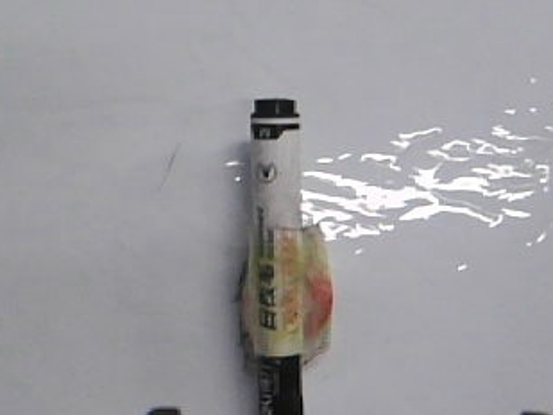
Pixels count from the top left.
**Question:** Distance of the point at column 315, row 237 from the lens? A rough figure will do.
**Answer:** about 28 centimetres

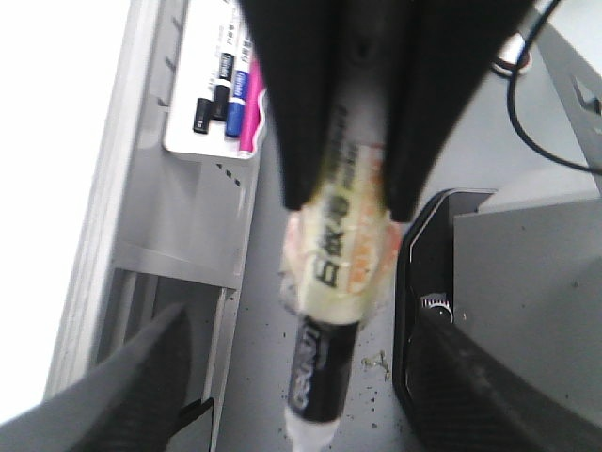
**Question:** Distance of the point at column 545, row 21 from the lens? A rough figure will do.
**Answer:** about 32 centimetres

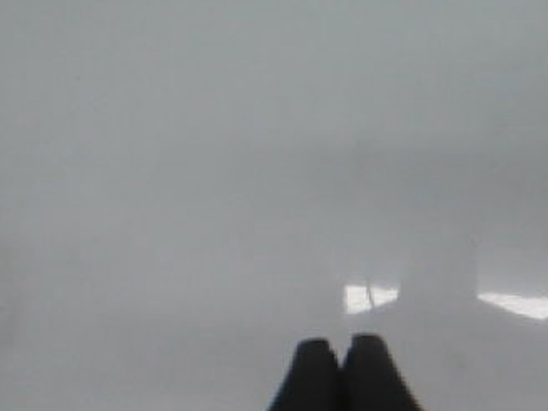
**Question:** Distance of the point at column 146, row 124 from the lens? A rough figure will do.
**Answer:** about 32 centimetres

